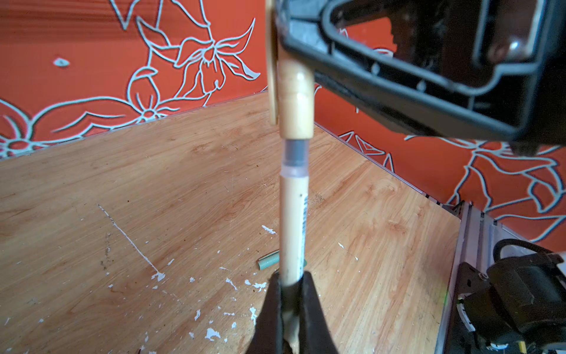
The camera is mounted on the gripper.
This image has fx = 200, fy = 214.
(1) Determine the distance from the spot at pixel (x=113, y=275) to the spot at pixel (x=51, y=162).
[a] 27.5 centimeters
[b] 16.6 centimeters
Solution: a
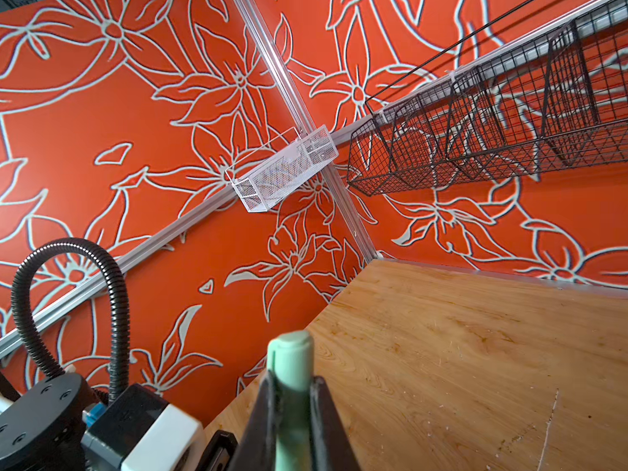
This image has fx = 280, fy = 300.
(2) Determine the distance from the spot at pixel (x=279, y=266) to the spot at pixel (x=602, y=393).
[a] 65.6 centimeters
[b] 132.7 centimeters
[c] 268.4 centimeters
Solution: a
